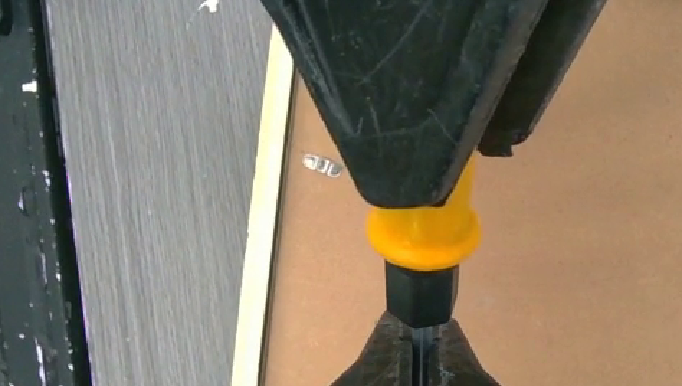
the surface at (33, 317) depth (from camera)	39 cm
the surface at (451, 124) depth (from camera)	7 cm
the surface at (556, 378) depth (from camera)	33 cm
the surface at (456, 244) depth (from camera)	10 cm
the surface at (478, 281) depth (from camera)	34 cm
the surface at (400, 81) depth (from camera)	7 cm
